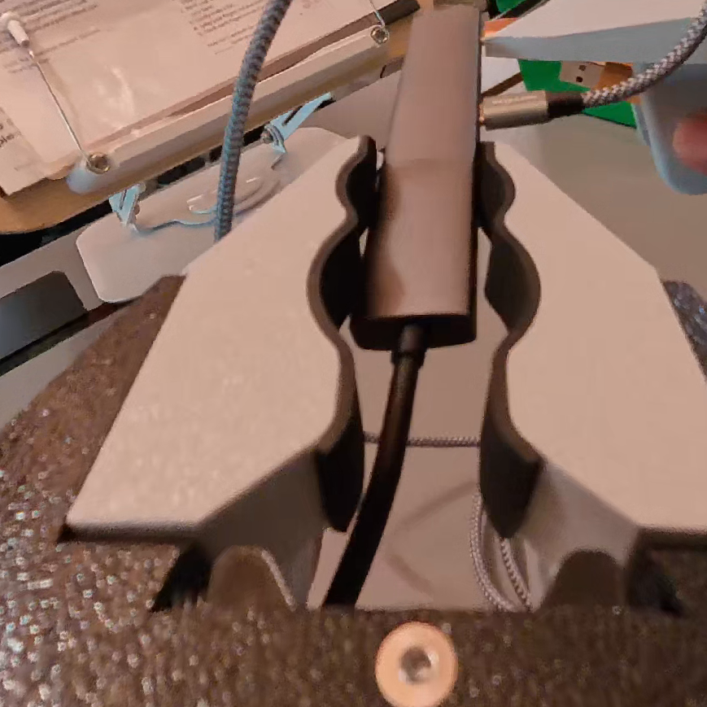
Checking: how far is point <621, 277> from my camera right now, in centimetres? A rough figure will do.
9 centimetres
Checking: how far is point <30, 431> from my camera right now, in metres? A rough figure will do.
0.08 metres
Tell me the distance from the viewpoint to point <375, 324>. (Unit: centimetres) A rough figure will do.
11 centimetres
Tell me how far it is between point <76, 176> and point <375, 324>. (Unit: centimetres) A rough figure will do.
29 centimetres
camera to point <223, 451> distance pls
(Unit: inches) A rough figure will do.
3 inches
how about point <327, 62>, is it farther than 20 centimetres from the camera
yes
